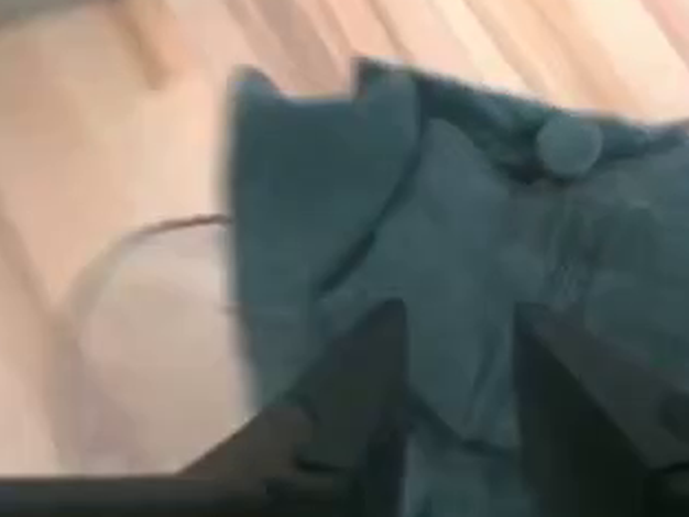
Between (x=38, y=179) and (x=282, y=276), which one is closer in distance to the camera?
(x=282, y=276)

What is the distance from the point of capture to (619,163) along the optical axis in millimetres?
164

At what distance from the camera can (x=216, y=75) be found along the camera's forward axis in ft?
0.92

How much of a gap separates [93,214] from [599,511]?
0.808ft

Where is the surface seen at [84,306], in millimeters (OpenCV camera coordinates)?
(-98, 18, 280)

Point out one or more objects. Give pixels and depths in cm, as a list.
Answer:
- hat (626, 284): 14.9 cm

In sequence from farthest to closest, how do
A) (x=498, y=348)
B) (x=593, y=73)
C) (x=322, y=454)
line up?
(x=593, y=73) → (x=498, y=348) → (x=322, y=454)

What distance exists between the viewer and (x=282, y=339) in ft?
0.49

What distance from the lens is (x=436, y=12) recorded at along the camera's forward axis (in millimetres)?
270

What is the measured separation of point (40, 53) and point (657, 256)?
0.25 metres

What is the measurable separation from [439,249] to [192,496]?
12.0 centimetres

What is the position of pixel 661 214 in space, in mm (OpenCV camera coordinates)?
(71, -10, 154)

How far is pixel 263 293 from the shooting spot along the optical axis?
0.495 feet

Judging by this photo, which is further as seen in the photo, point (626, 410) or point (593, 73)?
point (593, 73)

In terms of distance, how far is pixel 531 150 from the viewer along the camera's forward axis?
6.42 inches

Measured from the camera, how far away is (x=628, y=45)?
265 millimetres

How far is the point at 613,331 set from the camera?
0.482ft

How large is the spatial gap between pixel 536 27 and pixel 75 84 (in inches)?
7.17
